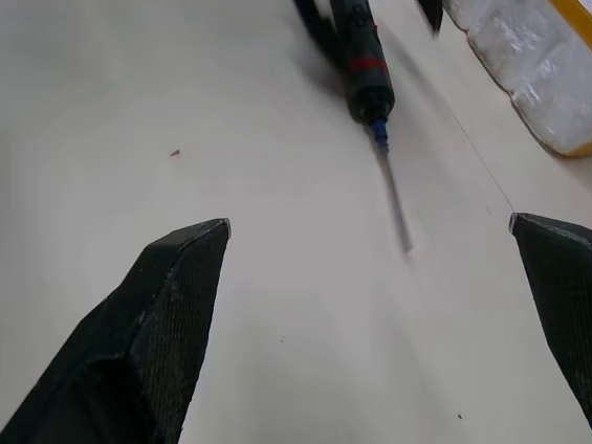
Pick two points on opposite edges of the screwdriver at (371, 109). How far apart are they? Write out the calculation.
Real size ≈ 3.0 cm
Edges: (353, 114), (393, 104)
Apparent size = √((393 − 353)² + (114 − 104)²) = 41 px
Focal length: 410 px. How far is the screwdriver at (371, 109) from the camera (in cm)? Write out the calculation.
Depth = focal length × real size / apparent size = 410 × 3.0 / 41 = 30.0 cm
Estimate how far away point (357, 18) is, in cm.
31.1
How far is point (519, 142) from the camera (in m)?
0.363
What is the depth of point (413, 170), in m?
0.309
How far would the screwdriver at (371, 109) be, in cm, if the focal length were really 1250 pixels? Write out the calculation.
Depth = focal length × real size / apparent size = 1250 × 3.0 / 41 = 91.5 cm
